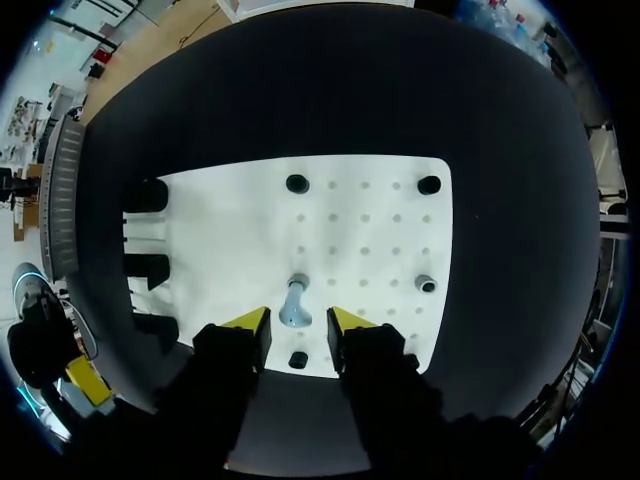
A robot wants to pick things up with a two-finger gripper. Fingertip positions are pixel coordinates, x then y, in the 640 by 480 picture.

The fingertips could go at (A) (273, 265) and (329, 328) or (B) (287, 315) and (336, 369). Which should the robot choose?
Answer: A

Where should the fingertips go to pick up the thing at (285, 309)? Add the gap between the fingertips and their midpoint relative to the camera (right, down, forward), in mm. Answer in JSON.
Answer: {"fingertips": [[278, 310], [323, 282]], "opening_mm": 35, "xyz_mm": [-4, 38, 124]}

